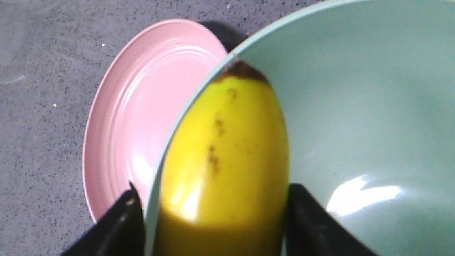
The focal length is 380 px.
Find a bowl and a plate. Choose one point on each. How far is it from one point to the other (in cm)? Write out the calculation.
Bowl: at (376, 103), depth ≈ 18.3 cm
Plate: at (149, 103), depth ≈ 36.6 cm
Difference in the image plane ≈ 13.5 cm
Depth difference = 36.6 - 18.3 = 18.3 cm
Total distance = sqrt(difference in the image plane^2 + depth difference^2) = sqrt(13.5^2 + 18.3^2) = 22.7 cm
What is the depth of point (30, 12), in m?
0.660
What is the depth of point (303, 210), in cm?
9.6
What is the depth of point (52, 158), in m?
0.484
